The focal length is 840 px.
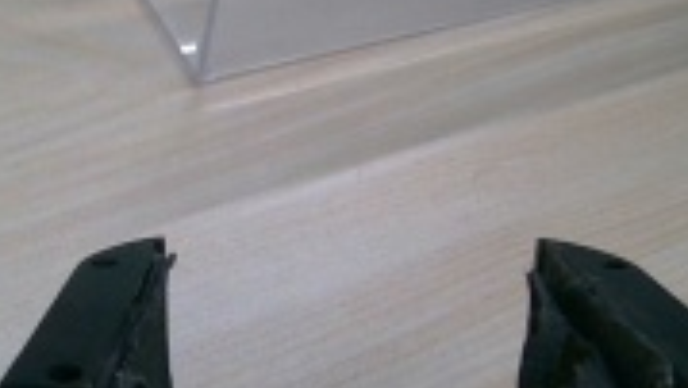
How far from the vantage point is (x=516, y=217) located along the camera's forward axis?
0.653 ft

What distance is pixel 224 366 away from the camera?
15.4 centimetres

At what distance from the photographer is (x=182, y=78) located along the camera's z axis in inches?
7.82

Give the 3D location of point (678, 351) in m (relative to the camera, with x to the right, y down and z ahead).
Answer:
(0.030, 0.014, 0.077)

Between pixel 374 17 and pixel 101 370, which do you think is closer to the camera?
pixel 101 370

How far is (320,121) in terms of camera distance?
202 millimetres

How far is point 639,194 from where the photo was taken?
0.706 feet

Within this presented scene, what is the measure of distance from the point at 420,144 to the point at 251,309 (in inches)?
2.58

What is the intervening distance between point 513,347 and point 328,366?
0.041 metres

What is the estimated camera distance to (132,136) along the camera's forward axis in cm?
18.3

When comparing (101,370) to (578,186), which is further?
(578,186)

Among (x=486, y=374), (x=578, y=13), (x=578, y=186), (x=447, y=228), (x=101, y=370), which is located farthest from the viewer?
(x=578, y=13)

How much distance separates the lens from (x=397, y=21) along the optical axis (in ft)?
0.716

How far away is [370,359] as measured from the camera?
164 millimetres

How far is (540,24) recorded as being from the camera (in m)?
0.248

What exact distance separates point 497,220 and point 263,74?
0.066 meters

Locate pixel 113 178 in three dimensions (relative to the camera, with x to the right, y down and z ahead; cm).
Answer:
(-4.9, -0.3, 17.5)

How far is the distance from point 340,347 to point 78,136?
0.239 feet

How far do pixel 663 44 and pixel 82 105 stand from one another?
171 millimetres

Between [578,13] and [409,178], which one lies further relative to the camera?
[578,13]

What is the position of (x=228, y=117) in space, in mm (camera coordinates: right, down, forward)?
(-27, -18, 194)

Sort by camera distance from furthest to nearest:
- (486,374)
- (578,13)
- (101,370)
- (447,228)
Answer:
(578,13) → (447,228) → (486,374) → (101,370)

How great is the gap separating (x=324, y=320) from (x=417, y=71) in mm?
83
